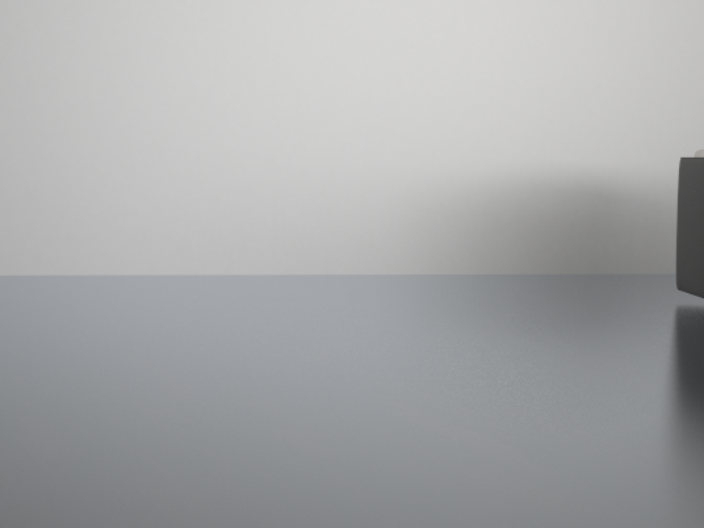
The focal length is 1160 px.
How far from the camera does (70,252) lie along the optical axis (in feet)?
17.2

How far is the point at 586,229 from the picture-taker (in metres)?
6.58

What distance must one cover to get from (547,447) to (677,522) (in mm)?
492

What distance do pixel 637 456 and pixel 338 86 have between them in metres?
3.61

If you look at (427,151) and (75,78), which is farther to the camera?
(427,151)

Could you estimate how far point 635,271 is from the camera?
22.2 ft

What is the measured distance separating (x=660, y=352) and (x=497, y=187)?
8.26 ft

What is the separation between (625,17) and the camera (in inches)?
259

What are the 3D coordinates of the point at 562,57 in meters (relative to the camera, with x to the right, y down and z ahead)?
(1.18, -1.15, 6.40)

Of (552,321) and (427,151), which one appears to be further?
(427,151)

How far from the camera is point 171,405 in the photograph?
2696 millimetres

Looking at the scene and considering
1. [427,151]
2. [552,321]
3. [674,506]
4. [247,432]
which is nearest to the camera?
[674,506]

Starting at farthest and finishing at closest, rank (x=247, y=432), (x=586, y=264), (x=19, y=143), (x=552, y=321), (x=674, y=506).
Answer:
(x=586, y=264)
(x=19, y=143)
(x=552, y=321)
(x=247, y=432)
(x=674, y=506)

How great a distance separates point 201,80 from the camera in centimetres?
543

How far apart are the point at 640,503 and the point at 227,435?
826 mm

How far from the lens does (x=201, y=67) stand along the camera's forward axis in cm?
543

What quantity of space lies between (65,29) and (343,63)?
1425 mm

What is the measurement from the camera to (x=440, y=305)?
4828mm

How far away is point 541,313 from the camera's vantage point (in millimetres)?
4737

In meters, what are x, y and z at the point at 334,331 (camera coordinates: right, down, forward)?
(-0.06, 0.22, 3.95)

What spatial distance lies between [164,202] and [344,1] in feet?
4.51

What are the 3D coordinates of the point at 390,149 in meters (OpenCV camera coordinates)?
(0.20, -0.59, 5.95)

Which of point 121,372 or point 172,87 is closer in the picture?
point 121,372
